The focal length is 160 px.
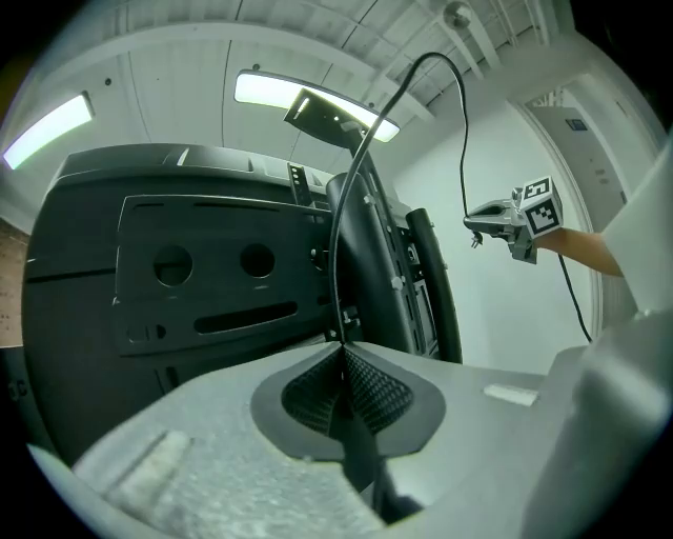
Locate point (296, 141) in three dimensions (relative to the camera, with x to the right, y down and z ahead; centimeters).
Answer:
(-43.4, -128.1, 134.9)

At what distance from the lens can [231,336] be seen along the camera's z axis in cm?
10.0

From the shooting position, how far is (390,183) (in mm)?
1680

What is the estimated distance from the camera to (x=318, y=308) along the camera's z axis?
150 mm

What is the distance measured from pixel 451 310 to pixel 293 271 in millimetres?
309

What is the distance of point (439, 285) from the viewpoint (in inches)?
11.13

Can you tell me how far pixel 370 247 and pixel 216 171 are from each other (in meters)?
0.28

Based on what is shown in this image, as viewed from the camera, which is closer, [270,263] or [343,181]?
[270,263]

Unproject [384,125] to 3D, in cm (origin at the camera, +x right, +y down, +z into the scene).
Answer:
(34.0, -104.9, 92.7)

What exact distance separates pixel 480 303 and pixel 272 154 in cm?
243.2

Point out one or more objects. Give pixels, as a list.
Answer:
- cable [350, 178]

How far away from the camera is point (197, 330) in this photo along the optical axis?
0.282ft

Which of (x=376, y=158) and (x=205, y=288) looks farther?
(x=376, y=158)

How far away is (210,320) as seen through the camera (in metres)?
0.09

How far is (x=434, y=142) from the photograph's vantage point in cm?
113.0

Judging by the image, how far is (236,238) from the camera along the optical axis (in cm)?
12.0

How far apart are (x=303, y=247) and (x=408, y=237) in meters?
0.25

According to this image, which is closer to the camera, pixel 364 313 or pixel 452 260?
pixel 364 313
